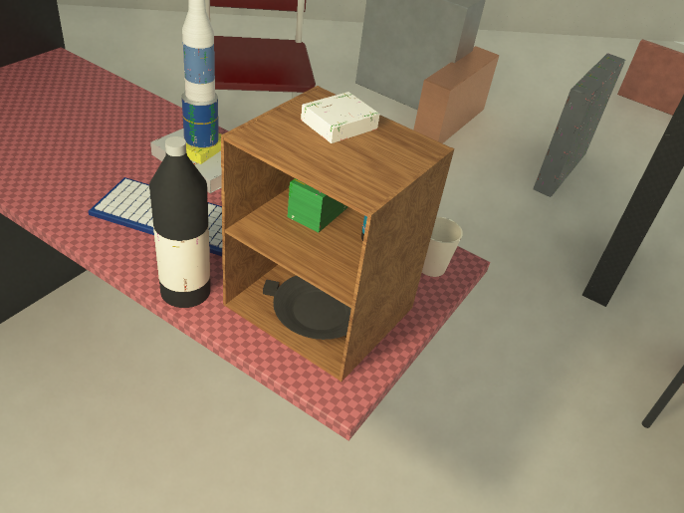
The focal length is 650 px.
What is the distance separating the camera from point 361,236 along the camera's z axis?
3.520 feet

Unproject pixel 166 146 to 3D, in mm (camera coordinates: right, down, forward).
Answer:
(-259, -162, 979)

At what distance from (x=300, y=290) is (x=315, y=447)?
2.732ft

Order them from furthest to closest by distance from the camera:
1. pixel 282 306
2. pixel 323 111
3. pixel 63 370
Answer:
pixel 63 370 > pixel 282 306 > pixel 323 111

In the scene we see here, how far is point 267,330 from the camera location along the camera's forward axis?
44.56 inches

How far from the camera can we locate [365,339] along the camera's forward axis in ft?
3.518

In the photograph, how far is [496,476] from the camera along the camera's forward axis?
186.7cm

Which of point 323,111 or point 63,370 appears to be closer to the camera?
point 323,111

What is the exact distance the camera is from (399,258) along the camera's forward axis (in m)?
1.021

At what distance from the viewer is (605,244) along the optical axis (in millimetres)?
2766

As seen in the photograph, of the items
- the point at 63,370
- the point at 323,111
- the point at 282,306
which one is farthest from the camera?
the point at 63,370

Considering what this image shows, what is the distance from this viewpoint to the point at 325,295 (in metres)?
1.206

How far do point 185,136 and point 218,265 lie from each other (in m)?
0.344

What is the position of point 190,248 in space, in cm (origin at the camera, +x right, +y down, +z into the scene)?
(-24.6, -1.3, 107.2)

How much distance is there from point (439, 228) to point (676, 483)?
4.127 ft

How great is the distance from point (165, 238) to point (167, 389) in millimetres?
1039

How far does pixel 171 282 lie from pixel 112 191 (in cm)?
34.3

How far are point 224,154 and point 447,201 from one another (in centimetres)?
201.1

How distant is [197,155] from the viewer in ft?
4.655

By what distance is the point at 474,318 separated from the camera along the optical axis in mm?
2344

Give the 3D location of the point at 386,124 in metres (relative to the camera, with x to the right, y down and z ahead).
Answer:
(0.070, -0.207, 1.024)
